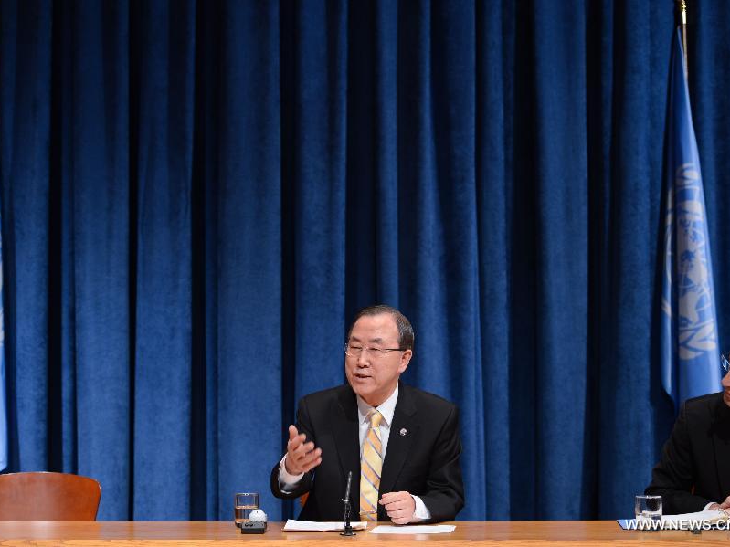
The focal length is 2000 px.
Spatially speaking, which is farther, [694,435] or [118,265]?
[118,265]

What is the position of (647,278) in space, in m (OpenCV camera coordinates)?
(1.29, 0.02, 9.19)

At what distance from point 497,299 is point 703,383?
103 cm

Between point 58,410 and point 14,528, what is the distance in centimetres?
372

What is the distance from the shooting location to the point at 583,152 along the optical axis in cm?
934

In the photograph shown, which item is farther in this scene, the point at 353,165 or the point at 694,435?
the point at 353,165

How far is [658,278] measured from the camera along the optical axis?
9.40m

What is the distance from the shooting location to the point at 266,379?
29.8 ft

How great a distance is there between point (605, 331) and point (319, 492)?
326cm

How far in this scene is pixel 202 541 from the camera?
17.1 ft

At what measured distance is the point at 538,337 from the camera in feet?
30.6

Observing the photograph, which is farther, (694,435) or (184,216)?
(184,216)

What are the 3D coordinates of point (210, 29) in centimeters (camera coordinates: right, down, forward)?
(-73, -116, 953)

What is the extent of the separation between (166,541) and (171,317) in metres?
3.97

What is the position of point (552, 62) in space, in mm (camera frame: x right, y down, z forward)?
(877, -989, 9395)

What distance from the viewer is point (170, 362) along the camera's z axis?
9.09m

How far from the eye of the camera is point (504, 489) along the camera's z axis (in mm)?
9261

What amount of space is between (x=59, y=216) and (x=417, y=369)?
1.86m

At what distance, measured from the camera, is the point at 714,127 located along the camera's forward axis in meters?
9.50

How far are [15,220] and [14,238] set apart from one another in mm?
101

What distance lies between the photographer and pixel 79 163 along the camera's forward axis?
30.0 feet
